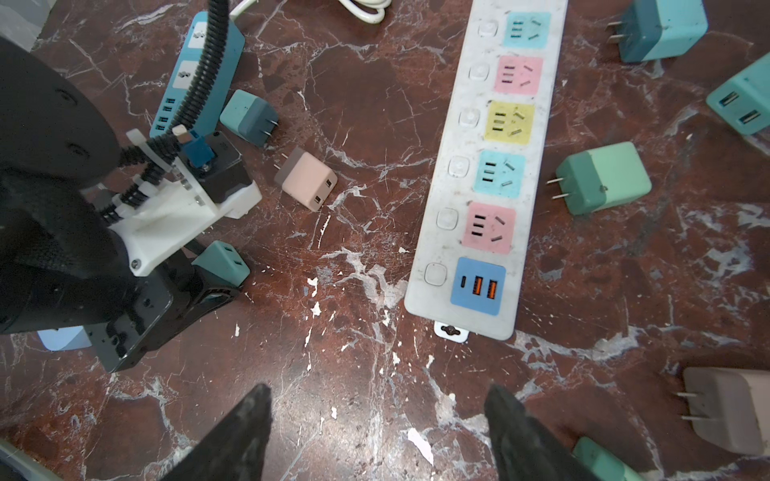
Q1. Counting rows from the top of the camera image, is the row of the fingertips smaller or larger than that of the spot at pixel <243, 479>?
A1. smaller

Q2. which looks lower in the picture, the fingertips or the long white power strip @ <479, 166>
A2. the fingertips

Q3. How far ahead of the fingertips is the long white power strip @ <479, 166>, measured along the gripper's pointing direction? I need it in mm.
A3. about 157 millimetres

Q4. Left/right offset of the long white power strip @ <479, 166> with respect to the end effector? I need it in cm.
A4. right 8.7 centimetres

